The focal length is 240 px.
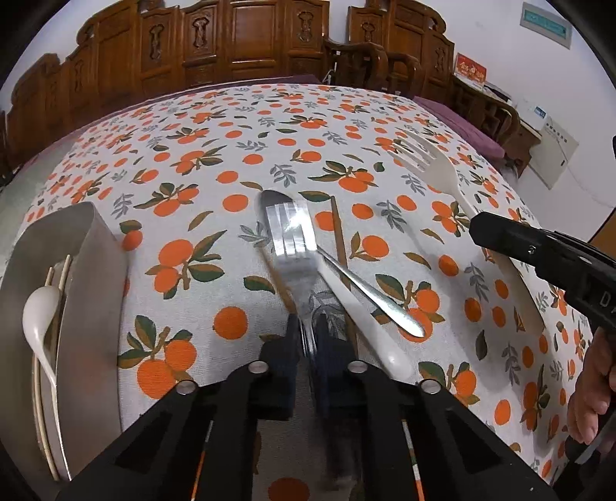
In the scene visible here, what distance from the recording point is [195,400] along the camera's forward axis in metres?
0.061

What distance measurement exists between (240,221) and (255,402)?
13.8 cm

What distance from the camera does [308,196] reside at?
19.8cm

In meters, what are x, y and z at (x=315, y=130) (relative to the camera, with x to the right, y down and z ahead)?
(0.011, -0.173, 0.278)

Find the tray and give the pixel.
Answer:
[92,278]

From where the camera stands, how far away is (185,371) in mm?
111

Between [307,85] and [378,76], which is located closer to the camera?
[307,85]

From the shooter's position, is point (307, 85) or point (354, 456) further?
point (307, 85)

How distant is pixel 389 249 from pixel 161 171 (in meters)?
0.241

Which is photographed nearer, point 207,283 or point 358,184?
point 207,283

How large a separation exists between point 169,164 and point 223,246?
146 mm

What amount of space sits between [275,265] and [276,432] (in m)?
0.103

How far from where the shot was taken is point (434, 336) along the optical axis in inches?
5.41

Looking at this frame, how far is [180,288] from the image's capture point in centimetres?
13.9

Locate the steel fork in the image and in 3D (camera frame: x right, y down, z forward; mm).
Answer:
[293, 247], at (-9, -10, 154)

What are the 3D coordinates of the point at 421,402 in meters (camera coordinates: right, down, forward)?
(0.037, 0.046, 0.061)

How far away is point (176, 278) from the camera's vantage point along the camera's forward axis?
0.143 metres

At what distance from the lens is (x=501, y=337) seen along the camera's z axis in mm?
138

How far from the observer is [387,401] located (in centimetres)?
6.1
